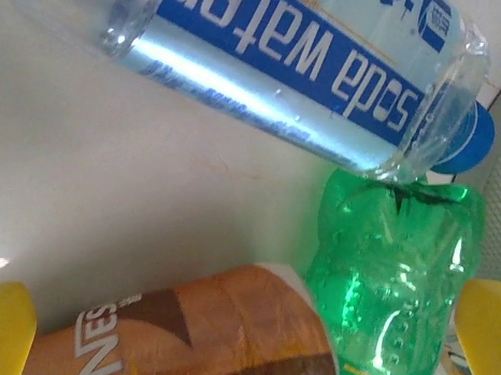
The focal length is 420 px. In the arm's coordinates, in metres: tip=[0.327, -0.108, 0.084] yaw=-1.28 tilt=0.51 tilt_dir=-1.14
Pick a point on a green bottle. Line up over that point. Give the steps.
Green bottle: pixel (392, 286)
Spot straight below the gripper: (151, 186)
Gap right in the picture ~ 0.067 m
Gap up in the picture ~ -0.035 m
Picture right, in the arm's axes = (cos(yaw), sin(yaw)) = (cos(-1.28), sin(-1.28)) = (0.287, -0.958)
Picture up, in the arm's axes = (-sin(yaw), cos(yaw)) = (0.958, 0.287)
Move = gap right * picture right + gap up * picture up = 0.067 * (0.287, -0.958) + (-0.035) * (0.958, 0.287) = (-0.014, -0.074) m
Goal = tip + move = (0.327, -0.108) + (-0.014, -0.074) = (0.313, -0.182) m
Distance to move = sqrt((-0.014)**2 + (-0.074)**2) = 0.075 m
Lined up to begin with (within 0.02 m)? 0.075 >= 0.02, so no
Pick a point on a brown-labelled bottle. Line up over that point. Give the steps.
Brown-labelled bottle: pixel (194, 341)
Spot straight below the gripper: (151, 186)
Gap right in the picture ~ -0.003 m
Gap up in the picture ~ -0.032 m
Picture right, in the arm's axes = (cos(yaw), sin(yaw)) = (cos(-1.28), sin(-1.28)) = (0.287, -0.958)
Picture up, in the arm's axes = (-sin(yaw), cos(yaw)) = (0.958, 0.287)
Move = gap right * picture right + gap up * picture up = -0.003 * (0.287, -0.958) + (-0.032) * (0.958, 0.287) = (-0.032, -0.006) m
Goal = tip + move = (0.327, -0.108) + (-0.032, -0.006) = (0.295, -0.114) m
Distance to move = sqrt((-0.032)**2 + (-0.006)**2) = 0.033 m
Lined up to begin with (within 0.02 m)? 0.033 >= 0.02, so no
